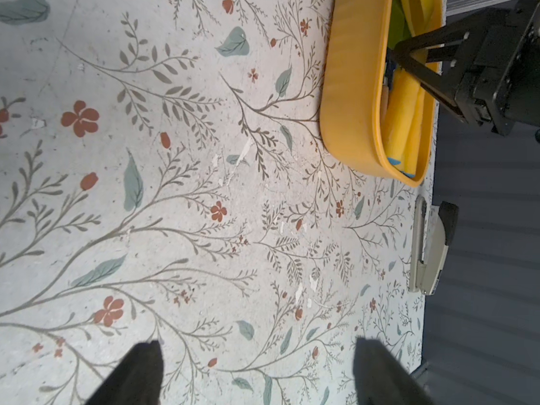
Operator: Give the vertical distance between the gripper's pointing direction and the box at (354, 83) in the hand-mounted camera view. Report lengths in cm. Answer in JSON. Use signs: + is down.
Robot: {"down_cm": -2.5}
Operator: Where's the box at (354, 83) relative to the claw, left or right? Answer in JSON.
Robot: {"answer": "right"}
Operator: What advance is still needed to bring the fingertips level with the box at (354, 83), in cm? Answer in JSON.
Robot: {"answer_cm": 22.4}
